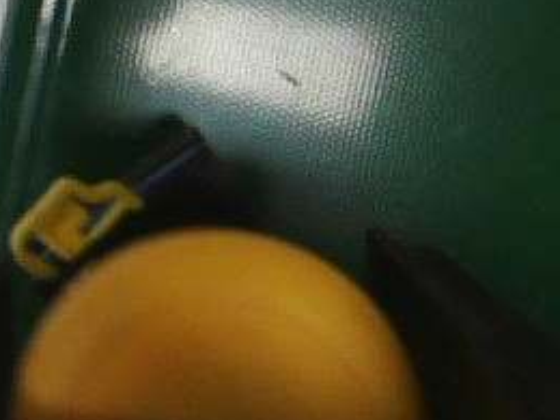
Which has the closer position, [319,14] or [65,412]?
[65,412]

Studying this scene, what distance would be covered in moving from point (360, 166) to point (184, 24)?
37 millimetres

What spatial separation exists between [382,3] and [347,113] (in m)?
0.019

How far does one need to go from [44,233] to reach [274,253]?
0.151ft

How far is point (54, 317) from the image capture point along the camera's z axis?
0.112 metres

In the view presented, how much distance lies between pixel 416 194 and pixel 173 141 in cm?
4.1

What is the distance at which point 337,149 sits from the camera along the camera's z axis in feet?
0.566

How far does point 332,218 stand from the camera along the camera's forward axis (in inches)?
6.87

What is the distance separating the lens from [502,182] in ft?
0.585

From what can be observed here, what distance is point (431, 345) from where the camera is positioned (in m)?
0.112

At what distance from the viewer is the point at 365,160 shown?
174 millimetres

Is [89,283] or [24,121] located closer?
[89,283]

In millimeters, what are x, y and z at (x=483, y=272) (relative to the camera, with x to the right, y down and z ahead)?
(33, 10, 181)

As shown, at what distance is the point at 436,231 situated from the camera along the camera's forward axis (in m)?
0.178

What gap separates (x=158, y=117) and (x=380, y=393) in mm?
72

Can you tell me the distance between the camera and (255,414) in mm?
105

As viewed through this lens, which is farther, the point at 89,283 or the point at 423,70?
the point at 423,70

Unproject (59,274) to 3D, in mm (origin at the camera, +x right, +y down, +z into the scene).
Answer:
(-32, 9, 153)

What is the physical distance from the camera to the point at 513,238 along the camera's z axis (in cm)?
18.1

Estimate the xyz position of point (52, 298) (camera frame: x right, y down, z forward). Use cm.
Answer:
(-3.3, 1.3, 15.6)

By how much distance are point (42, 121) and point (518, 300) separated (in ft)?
0.274
